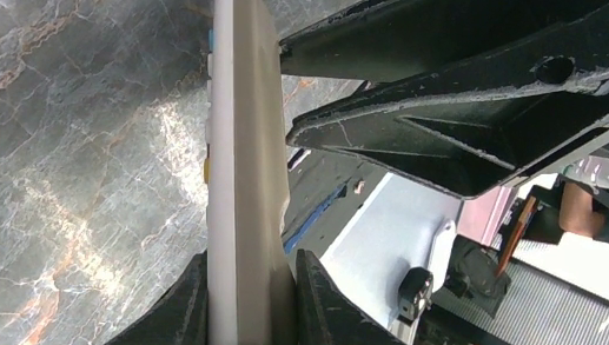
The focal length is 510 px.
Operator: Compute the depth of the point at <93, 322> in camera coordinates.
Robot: About 7.8 inches from the camera.
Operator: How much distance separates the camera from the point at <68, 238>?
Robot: Looks like 6.7 inches.
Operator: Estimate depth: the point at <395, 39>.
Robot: Estimated at 7.4 inches.
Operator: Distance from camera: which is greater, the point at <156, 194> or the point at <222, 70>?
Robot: The point at <156, 194>, by depth.
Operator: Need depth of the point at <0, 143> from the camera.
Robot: It's 5.3 inches away.
